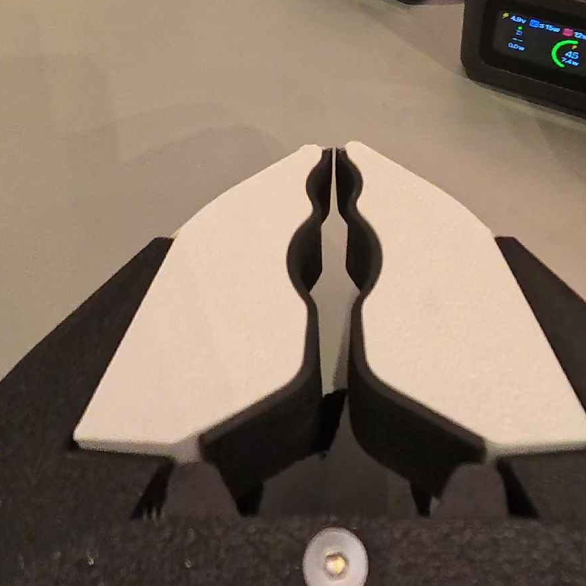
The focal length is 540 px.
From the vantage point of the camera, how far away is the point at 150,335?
0.082 metres

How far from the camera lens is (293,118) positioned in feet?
0.659

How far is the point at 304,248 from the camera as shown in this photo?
0.320 feet

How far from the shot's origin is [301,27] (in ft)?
0.715

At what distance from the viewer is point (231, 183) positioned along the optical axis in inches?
7.70

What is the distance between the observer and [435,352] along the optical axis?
0.250ft

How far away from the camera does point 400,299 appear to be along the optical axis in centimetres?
8.4

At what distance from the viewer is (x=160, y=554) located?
0.057m

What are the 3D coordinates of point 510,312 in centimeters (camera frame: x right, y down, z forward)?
(3.3, 0.2, 8.1)

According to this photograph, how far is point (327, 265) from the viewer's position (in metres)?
0.177

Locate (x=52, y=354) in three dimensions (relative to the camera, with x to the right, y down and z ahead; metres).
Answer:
(-0.032, 0.007, 0.080)
